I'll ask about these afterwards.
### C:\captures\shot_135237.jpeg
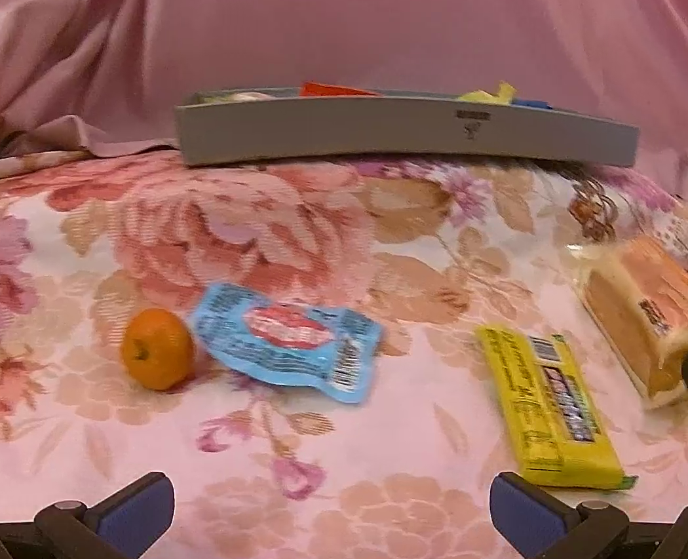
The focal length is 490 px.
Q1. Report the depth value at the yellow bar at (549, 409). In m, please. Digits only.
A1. 0.197

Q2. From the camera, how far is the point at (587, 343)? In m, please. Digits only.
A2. 0.269

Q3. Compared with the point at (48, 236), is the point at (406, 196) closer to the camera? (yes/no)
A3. no

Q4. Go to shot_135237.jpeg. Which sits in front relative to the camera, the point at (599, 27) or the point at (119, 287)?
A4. point at (119, 287)

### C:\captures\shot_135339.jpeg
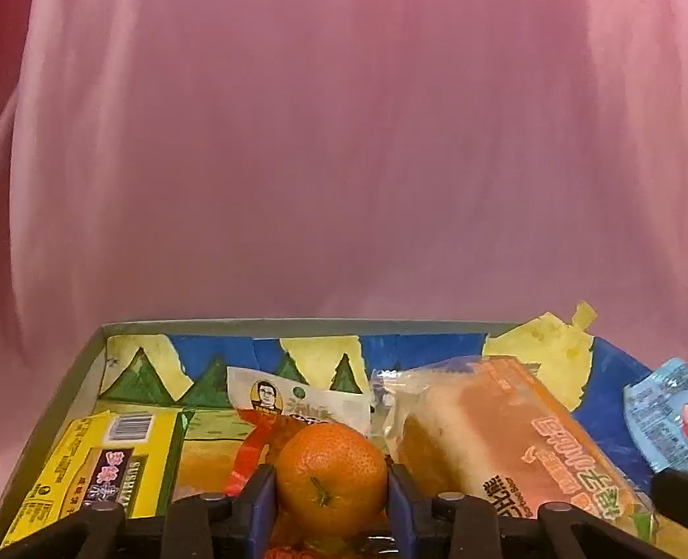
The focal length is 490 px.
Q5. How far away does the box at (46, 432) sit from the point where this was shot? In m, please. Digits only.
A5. 0.178

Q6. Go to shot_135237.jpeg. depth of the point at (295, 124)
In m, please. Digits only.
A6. 0.278

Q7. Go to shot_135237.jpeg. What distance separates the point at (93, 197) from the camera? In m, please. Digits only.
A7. 0.248

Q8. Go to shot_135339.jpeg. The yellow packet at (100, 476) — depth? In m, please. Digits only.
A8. 0.133

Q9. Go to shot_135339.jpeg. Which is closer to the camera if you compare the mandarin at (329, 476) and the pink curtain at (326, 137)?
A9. mandarin

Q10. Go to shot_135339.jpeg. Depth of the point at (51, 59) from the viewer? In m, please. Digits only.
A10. 0.209

